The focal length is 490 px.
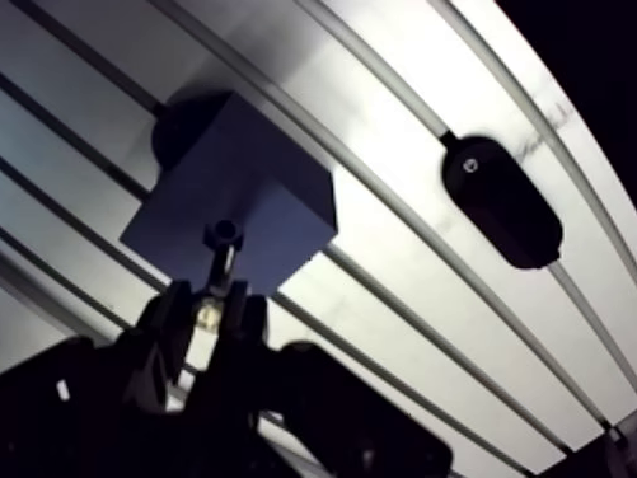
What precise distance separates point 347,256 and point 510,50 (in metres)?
0.160

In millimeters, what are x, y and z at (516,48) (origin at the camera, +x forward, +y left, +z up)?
(242, -112, 107)

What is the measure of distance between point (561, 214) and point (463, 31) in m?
0.136

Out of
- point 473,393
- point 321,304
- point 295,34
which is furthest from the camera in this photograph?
point 473,393

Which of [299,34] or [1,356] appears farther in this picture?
[1,356]

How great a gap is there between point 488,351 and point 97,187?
30.2 cm

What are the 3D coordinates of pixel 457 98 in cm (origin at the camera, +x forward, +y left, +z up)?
(25.8, -7.8, 7.9)

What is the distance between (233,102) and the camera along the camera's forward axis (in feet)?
0.775

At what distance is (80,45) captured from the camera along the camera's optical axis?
24.2 cm

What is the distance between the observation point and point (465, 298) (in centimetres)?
32.6

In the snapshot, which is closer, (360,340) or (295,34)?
(295,34)

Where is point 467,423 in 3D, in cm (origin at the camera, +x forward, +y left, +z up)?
(39.5, -13.3, -16.2)

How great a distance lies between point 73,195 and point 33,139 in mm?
45

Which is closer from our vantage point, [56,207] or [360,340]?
[56,207]

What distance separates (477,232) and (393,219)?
5.7cm

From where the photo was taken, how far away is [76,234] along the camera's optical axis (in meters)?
0.297

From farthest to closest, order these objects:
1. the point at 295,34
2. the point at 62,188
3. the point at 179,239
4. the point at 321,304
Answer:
the point at 321,304
the point at 62,188
the point at 295,34
the point at 179,239

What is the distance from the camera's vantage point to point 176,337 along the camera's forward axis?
146 mm

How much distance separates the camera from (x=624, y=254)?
319 millimetres

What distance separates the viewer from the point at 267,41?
24.2cm

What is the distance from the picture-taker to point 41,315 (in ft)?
1.033

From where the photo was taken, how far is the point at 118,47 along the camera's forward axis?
239 mm

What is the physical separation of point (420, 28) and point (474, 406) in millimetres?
302
